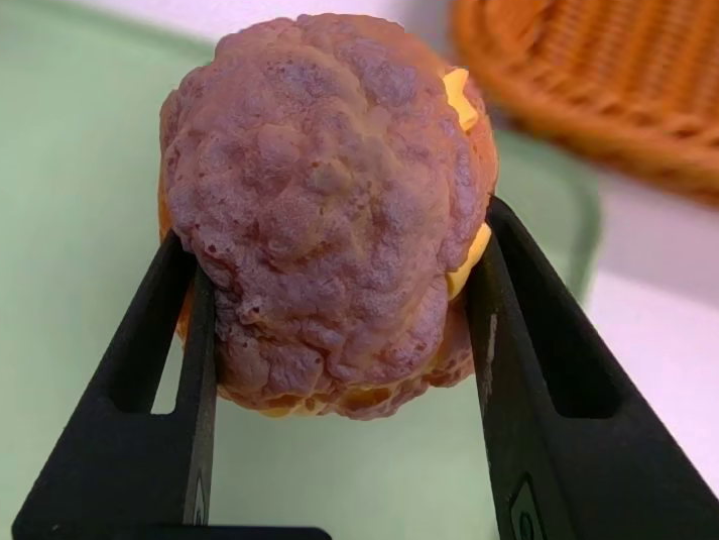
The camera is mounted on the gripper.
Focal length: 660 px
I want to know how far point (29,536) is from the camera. 0.070 metres.
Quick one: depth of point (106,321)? 0.268 metres.
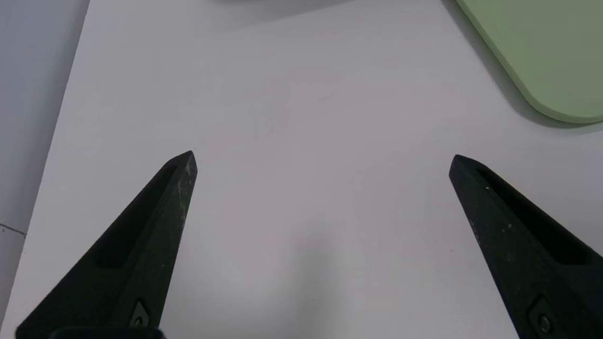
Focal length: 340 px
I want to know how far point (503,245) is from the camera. 0.092 metres.
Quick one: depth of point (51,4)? 0.404 metres.
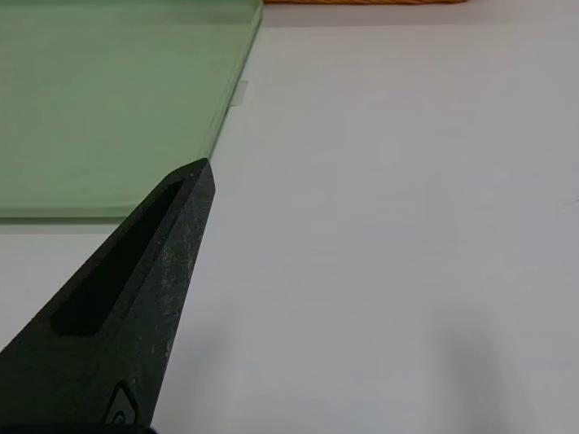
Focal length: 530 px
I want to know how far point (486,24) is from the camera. 0.393 metres.
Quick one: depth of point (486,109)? 0.312 metres.
